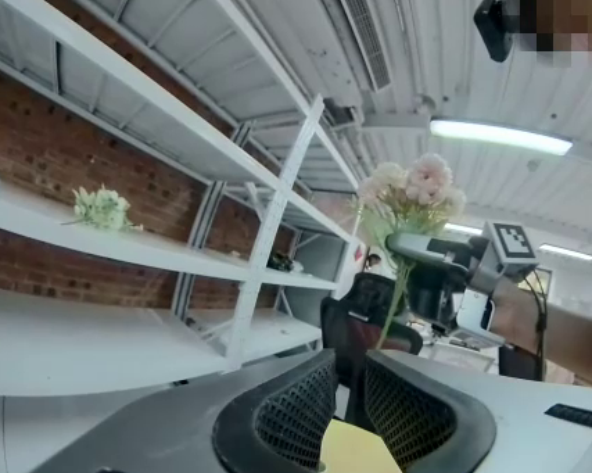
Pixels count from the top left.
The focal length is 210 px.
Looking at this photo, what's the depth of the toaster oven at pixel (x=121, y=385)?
No toaster oven visible
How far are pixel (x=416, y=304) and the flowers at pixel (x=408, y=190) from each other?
0.154 meters
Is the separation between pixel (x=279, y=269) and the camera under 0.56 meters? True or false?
False
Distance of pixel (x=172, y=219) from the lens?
1.221 meters
